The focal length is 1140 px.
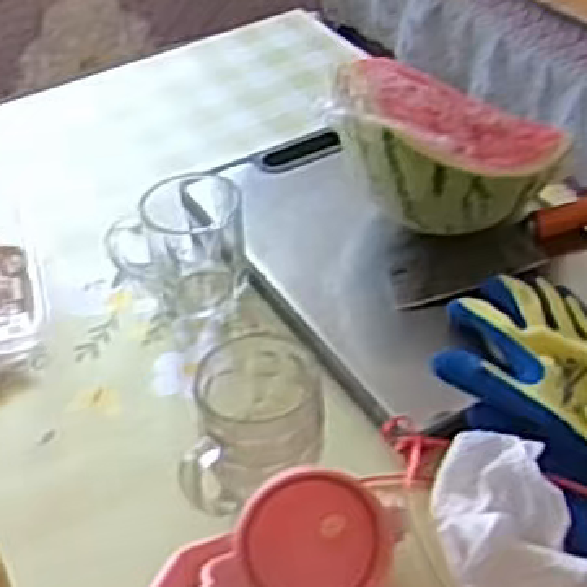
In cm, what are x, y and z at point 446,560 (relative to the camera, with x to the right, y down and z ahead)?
(8.8, 15.3, 67.1)

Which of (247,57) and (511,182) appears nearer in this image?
(511,182)

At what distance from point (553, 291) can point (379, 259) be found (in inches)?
7.43

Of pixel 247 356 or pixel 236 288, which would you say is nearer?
pixel 247 356

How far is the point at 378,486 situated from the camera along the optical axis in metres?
0.725

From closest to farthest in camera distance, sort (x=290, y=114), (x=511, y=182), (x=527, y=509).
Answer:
(x=527, y=509) < (x=511, y=182) < (x=290, y=114)

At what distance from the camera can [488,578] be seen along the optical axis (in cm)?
63.4

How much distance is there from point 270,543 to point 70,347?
10.15 inches

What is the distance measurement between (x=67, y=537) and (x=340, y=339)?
32.7cm

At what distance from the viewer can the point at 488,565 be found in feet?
2.067

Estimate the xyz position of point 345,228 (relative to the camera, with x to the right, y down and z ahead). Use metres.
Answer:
(0.044, -0.055, 0.966)

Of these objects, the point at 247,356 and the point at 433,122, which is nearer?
the point at 247,356

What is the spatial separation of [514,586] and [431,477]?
0.102 meters

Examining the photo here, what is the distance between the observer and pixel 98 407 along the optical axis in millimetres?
804

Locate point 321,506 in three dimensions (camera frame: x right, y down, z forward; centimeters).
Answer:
(1.6, 12.0, 65.8)

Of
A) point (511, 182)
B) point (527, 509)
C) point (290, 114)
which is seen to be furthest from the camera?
point (290, 114)

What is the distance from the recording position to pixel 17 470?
2.539 feet

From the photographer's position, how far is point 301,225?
97.6 cm

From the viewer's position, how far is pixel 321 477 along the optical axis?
2.147 ft

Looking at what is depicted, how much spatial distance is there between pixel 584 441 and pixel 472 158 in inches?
8.83

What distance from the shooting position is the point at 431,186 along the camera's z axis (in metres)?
0.823

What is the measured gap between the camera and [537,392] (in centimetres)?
72.2

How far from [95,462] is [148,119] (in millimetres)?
421
